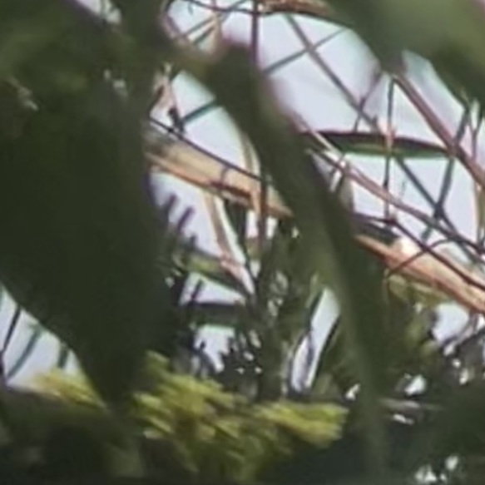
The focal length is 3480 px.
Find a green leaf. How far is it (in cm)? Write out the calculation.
Location: (307, 207)
Endpoints: (225, 47), (385, 374)
Size in the image = sqrt((385 - 225)^2 + (374 - 47)^2) = 364 px
Actual size: about 8.0 cm
Distance from the camera = focal length * actual size / size in the image = 3480 * 8.0 / 364 = 76.5 cm
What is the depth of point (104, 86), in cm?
77.4
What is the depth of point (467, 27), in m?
0.749
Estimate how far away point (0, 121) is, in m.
0.779
